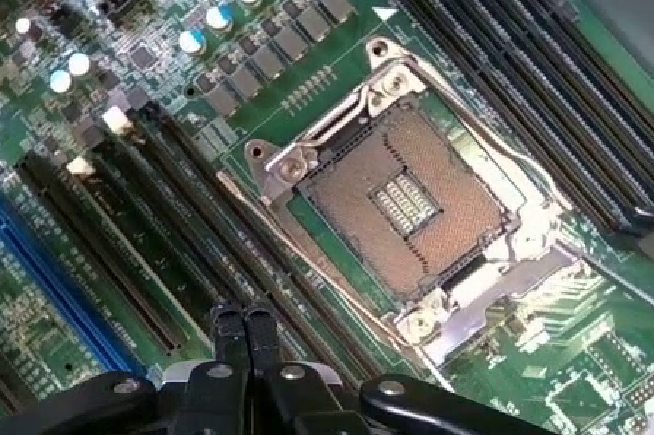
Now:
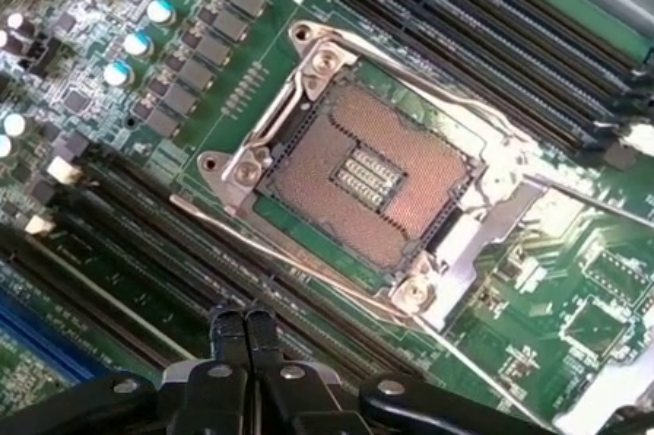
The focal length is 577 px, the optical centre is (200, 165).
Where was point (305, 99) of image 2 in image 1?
[365, 114]
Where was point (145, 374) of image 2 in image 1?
[141, 335]
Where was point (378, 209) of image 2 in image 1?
[407, 236]
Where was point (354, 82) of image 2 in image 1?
[416, 109]
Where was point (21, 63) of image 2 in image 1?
[100, 6]
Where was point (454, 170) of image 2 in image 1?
[489, 218]
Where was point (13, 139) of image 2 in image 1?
[74, 78]
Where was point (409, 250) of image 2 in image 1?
[426, 283]
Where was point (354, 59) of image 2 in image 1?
[422, 87]
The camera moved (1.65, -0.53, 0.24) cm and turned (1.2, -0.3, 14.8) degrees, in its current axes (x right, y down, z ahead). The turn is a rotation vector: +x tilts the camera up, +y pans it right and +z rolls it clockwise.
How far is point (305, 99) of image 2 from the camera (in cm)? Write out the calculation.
In image 1: (365, 114)
Lens distortion: small
With the camera's turn undone = (365, 114) rotated by (-1.2, 0.3, -14.8) degrees = (351, 85)
Shift in x = 351 - 305 = 46 px
Pixels from centre = 351 - 200 = 151 px
Depth = (focal length × move right - pixels from centre × move ahead) / shift = (577 × 1.65 - 151 × 0.24) / 46 = (952.05 - 36.24) / 46 = 915.81 / 46 = 19.9 cm
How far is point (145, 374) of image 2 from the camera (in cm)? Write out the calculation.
In image 1: (141, 335)
Lens distortion: small
With the camera's turn undone = (141, 335) rotated by (-1.2, 0.3, -14.8) degrees = (191, 357)
Shift in x = 191 - 145 = 46 px
Pixels from centre = 191 - 200 = -9 px
Depth = (focal length × move right - pixels from centre × move ahead) / shift = (577 × 1.65 - (-9) × 0.24) / 46 = (952.05 - (-2.16)) / 46 = 954.21 / 46 = 20.7 cm
